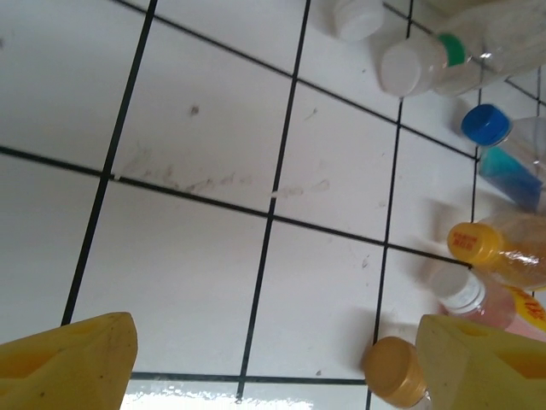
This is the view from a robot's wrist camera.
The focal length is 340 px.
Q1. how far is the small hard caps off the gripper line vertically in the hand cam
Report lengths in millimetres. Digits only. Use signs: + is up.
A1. +12

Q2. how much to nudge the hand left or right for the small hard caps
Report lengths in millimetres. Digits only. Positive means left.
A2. -171

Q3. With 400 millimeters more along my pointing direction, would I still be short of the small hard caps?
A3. No.

